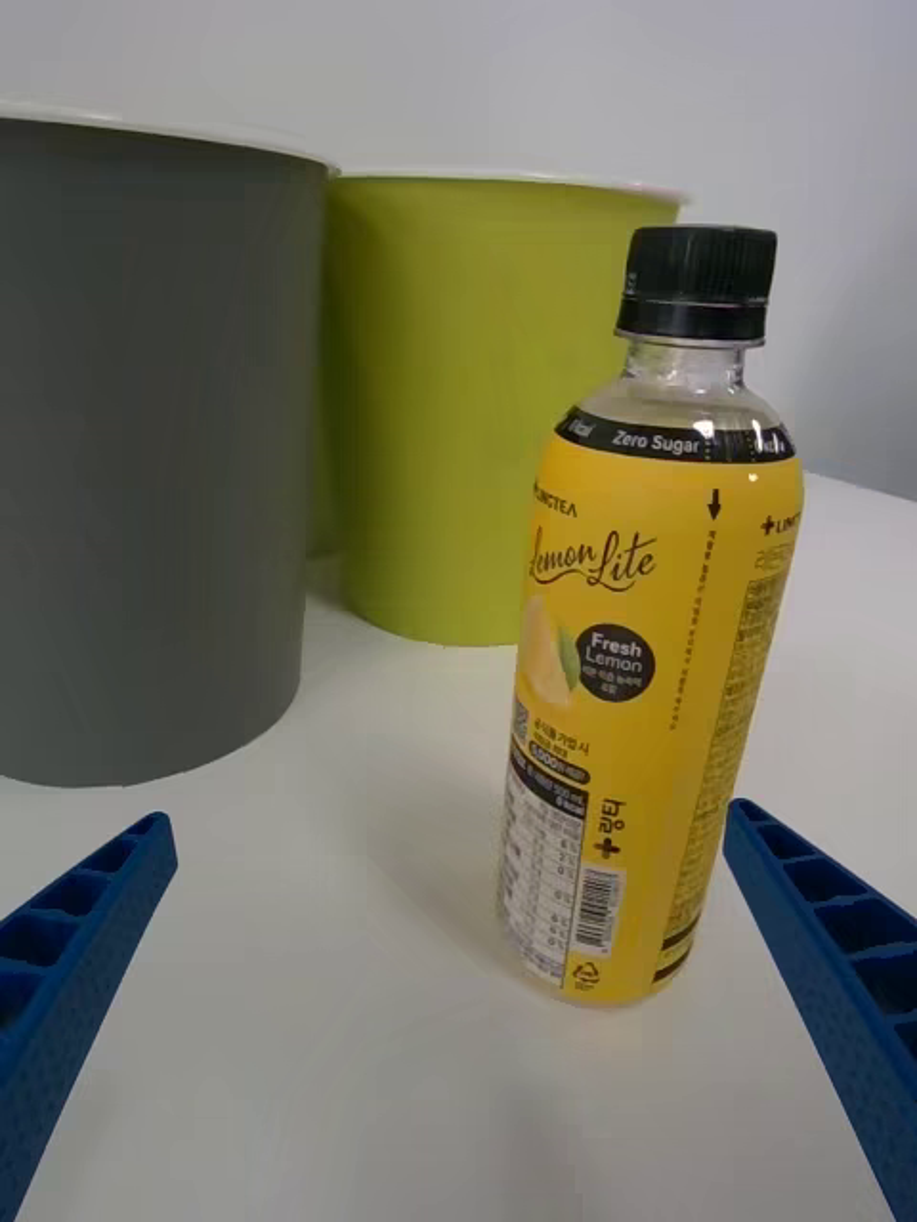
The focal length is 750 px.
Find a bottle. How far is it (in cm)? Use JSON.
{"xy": [660, 545], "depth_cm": 15.7}
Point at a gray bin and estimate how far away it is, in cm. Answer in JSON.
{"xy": [157, 346], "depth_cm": 23.1}
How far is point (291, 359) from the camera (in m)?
0.279
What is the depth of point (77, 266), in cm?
20.9
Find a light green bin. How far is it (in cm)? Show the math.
Position in the image: (449, 346)
Endpoints: (476, 643), (505, 180)
Span in pixels = √((505 − 476)² + (643 − 180)²) = 464 px
Real span ≈ 22.3 cm
Distance = focal length × real span ÷ span in pixels = 750 × 22.3 ÷ 464 = 36.0 cm
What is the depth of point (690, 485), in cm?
15.3
